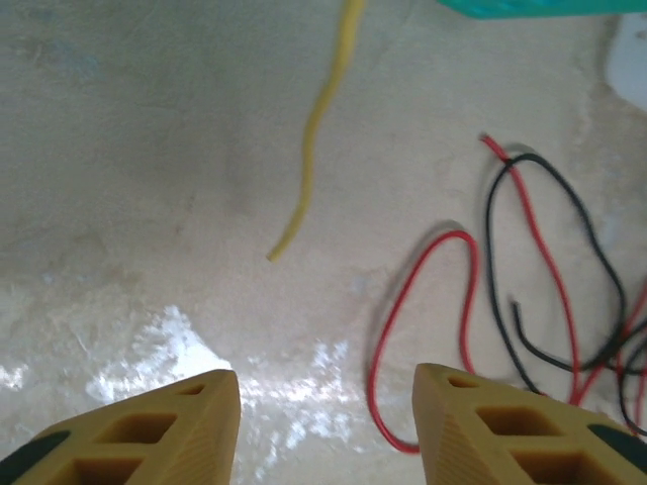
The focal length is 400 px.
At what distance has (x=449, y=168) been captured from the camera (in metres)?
0.17

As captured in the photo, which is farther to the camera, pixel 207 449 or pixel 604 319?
pixel 604 319

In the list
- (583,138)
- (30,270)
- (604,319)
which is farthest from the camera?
(604,319)

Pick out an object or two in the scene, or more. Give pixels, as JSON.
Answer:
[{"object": "thin pale yellow wire", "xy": [309, 131]}]

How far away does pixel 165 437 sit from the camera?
6.3 centimetres

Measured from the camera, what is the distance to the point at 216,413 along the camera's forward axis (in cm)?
7.8

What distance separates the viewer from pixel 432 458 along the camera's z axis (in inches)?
3.14

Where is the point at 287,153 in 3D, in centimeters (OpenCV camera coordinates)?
(-1.1, -3.1, 14.0)

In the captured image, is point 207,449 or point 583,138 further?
point 583,138

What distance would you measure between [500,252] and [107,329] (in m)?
0.17

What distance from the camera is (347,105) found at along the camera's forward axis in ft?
0.48

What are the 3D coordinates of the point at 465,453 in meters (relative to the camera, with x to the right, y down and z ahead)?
(0.024, 0.034, 0.063)

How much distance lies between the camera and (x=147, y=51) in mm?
117

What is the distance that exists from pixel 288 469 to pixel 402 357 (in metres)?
0.07

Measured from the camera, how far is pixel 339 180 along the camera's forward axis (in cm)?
14.9

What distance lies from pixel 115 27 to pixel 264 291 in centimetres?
9.5

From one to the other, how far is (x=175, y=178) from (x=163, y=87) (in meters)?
0.03

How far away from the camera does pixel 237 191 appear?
0.14 m
